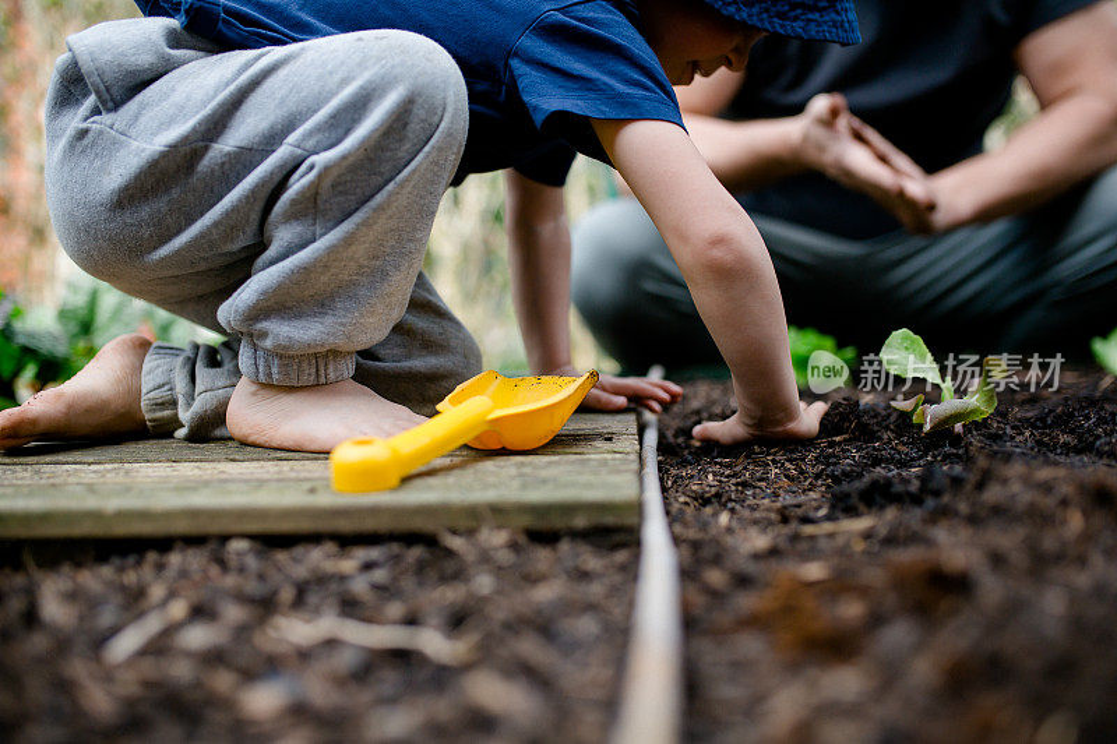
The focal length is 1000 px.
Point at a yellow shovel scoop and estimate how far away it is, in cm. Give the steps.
Position in the image: (464, 423)
Endpoints: (330, 473), (595, 381)
Span in pixels = √((595 - 330)² + (473 - 381)²) = 281 px
Actual span ≈ 19.3 cm
Distance = focal length · actual span / span in pixels = 1000 · 19.3 / 281 = 68.7 cm
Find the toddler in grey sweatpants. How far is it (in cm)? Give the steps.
Position in the image: (264, 207)
Endpoints: (59, 69), (478, 349)
Span in pixels = √((478 - 59)² + (349 - 69)²) = 504 px
Actual span ≈ 37.3 cm
Distance = focal length · actual span / span in pixels = 1000 · 37.3 / 504 = 74.0 cm
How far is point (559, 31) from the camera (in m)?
0.729
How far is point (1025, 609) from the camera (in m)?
0.455
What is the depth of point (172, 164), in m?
0.733
